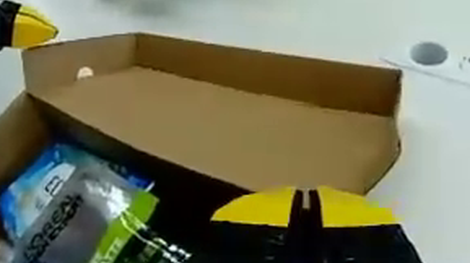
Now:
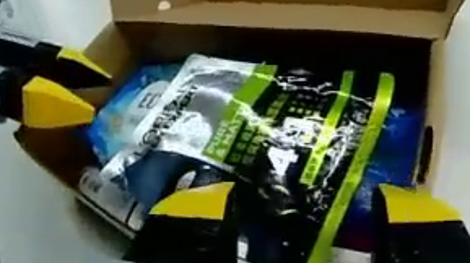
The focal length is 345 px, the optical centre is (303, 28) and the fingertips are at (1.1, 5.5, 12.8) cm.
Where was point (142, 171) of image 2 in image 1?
out of view
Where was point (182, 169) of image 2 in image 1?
out of view
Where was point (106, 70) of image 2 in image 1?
[6, 152]
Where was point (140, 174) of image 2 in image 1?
out of view
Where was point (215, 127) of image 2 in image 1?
[92, 251]
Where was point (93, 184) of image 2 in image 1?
[3, 260]
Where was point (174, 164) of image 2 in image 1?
out of view
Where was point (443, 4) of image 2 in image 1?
[392, 106]
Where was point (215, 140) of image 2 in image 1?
out of view
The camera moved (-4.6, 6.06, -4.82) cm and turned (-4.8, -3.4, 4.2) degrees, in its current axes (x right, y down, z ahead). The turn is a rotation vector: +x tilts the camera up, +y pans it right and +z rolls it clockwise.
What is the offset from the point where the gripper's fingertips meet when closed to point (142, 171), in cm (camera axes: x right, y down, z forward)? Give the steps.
In image 1: out of view, so can't triangulate
Depth by eye ≈ 18.0 cm
Right of the camera ≈ -9.8 cm
Down from the camera ≈ 8.7 cm
From the fingertips = (right, down, depth) − fingertips = (-9.8, 8.7, 18.0) − (1.1, 5.5, 12.8) = (-10.9, 3.2, 5.2) cm
If I closed now, would that point be between the fingertips? no
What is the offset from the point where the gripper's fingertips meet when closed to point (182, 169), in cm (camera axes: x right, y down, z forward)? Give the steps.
In image 1: out of view, so can't triangulate
Depth by eye ≈ 17.5 cm
Right of the camera ≈ -6.8 cm
Down from the camera ≈ 8.0 cm
From the fingertips = (right, down, depth) − fingertips = (-6.8, 8.0, 17.5) − (1.1, 5.5, 12.8) = (-7.9, 2.5, 4.7) cm
If I closed now, would that point be between the fingertips? no
